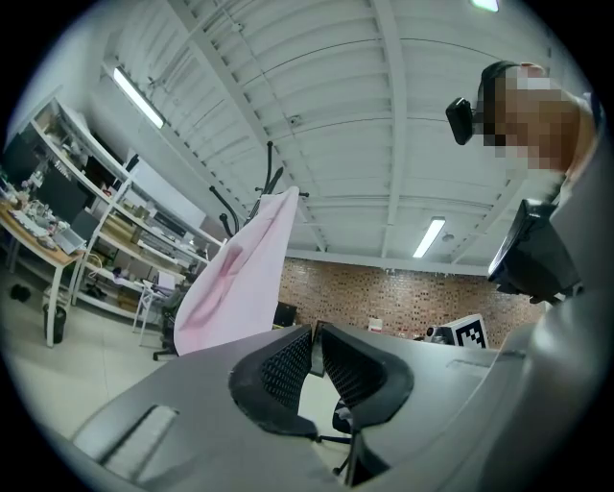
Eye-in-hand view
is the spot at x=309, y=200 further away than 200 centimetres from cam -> Yes
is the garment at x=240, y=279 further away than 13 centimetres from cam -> Yes
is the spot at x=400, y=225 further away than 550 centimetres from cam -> No
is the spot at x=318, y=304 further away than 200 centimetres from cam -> Yes
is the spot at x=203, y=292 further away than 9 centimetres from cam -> Yes
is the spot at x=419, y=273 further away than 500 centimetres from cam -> No
